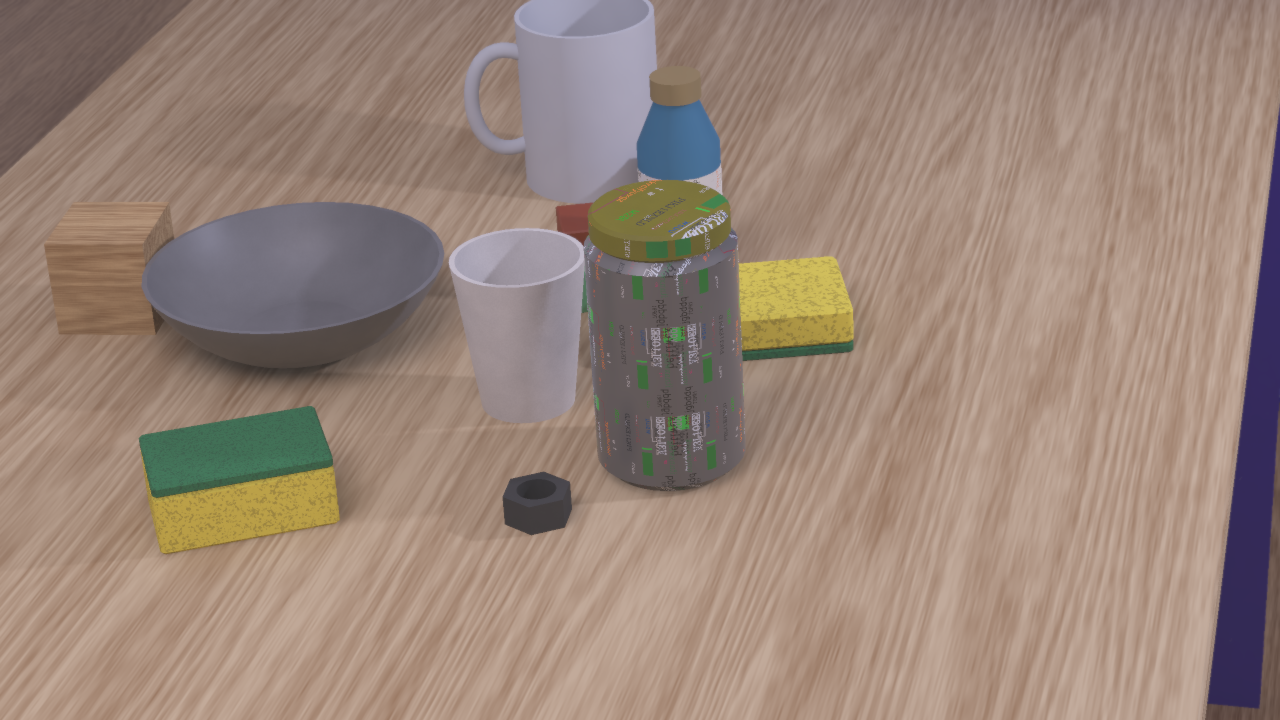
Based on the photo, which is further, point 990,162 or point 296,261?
point 990,162

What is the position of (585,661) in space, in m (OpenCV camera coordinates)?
(-0.026, 0.144, 1.328)

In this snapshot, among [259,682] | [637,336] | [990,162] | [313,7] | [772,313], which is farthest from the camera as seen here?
[313,7]

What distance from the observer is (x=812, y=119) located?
6.239ft

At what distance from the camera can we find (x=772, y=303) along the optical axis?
62.73 inches

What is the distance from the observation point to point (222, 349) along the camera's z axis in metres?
1.57

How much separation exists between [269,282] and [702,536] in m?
0.40

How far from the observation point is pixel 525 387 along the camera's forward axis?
1526 mm

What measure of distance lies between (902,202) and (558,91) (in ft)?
0.76

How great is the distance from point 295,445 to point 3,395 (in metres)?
0.24

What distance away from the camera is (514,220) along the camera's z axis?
1.78 meters

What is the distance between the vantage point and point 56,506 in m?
1.49

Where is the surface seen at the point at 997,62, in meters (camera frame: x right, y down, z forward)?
(0.255, -0.212, 1.976)

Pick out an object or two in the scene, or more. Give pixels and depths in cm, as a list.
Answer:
- jar (665, 334): 141.7 cm
- nut (537, 503): 142.9 cm

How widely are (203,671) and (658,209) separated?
12.92 inches

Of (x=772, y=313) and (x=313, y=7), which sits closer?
(x=772, y=313)

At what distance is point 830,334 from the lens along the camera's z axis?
5.210 ft

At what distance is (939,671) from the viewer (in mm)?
1305
